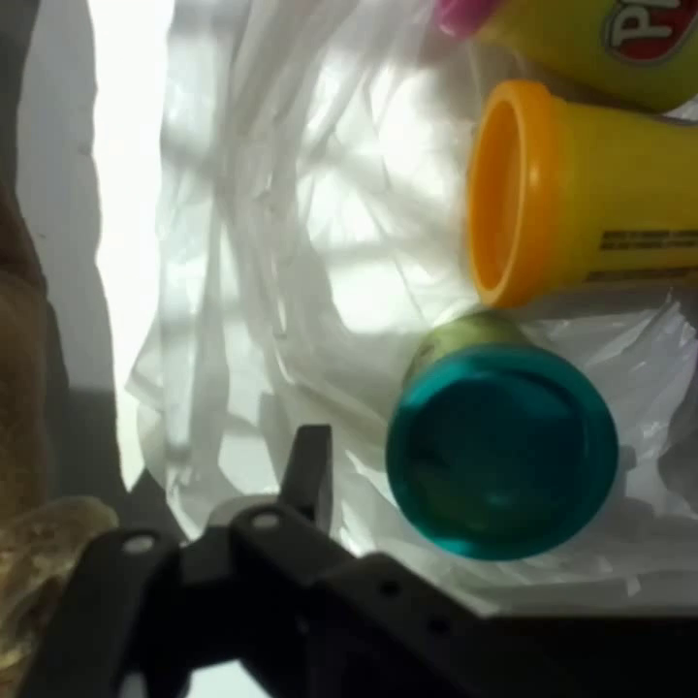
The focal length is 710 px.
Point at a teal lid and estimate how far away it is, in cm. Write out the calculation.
Pixel: (501, 434)
Edge pixels: (387, 452), (618, 452)
Apparent span = 618 − 387 = 231 px
Physical span ≈ 5.0 cm
Distance = focal length × physical span ÷ apparent span = 710 × 5.0 ÷ 231 = 15.4 cm
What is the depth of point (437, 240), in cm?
19.3
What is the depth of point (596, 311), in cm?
20.0
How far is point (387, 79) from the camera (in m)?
0.18
